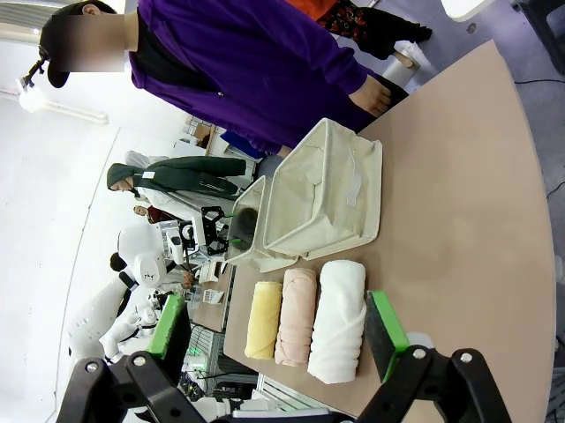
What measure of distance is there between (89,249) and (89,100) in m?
2.53

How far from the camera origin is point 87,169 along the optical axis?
4931 millimetres

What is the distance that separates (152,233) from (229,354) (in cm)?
57.8

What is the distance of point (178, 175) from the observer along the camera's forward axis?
2054mm

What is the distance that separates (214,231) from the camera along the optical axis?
0.89m

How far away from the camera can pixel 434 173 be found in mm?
477

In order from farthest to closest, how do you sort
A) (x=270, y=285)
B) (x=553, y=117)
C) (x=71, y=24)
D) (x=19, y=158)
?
1. (x=19, y=158)
2. (x=553, y=117)
3. (x=270, y=285)
4. (x=71, y=24)

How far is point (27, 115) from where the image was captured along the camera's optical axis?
4326mm

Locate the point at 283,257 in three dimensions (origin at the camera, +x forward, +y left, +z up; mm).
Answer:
(841, 0, -104)

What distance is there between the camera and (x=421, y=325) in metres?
0.42

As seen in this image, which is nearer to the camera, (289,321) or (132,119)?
(289,321)

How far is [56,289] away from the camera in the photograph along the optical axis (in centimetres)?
430.1

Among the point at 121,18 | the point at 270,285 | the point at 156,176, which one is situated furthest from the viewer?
the point at 156,176

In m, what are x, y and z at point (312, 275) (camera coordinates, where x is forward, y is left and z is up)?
(0.691, -0.061, -0.125)

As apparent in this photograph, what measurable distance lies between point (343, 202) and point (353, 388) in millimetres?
332

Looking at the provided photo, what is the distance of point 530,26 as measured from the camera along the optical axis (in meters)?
1.05

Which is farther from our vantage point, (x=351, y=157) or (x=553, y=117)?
(x=553, y=117)

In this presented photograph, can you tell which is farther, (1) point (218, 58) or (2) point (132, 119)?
(2) point (132, 119)

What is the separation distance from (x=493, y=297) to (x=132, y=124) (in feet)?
18.77

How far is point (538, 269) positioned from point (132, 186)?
2.50 m

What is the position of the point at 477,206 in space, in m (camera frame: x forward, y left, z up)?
(0.387, -0.266, 0.016)

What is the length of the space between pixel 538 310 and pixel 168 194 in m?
2.19

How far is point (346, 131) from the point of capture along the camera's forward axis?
1.997 ft
